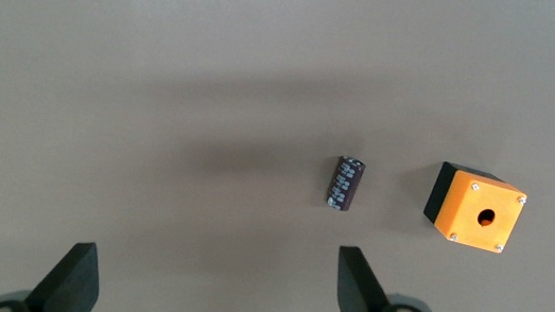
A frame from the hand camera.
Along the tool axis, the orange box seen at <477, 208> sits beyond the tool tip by 29.1 centimeters.
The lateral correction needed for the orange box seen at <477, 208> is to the right.
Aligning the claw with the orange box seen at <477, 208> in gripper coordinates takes 27.5 centimeters right and 9.1 centimeters down.
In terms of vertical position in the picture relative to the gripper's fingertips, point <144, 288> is further down.
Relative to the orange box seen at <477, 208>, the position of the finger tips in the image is lower.
